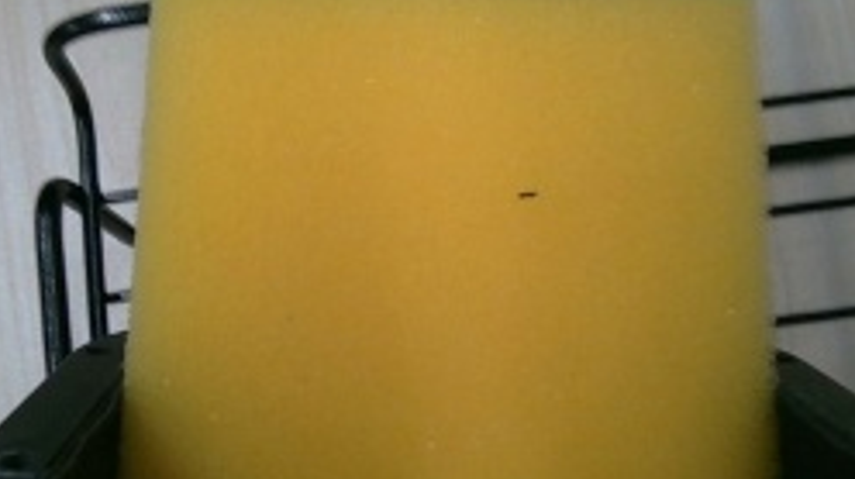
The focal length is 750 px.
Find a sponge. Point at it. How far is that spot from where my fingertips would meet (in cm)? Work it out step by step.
Where the fingertips would meet: pixel (409, 360), depth ≈ 11.2 cm
Sponge: pixel (446, 332), depth ≈ 7.6 cm
Ahead = object depth - fingertip depth = 7.6 - 11.2 = -3.6 cm
Right of the fingertips ≈ 0.1 cm
Down from the fingertips ≈ -0.5 cm
Total distance = √(ahead² + right² + down²) = √((-3.6)² + 0.1² + (-0.5)²) = 3.6 cm
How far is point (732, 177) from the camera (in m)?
0.08
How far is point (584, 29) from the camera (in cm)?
7.9
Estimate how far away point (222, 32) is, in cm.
8.0
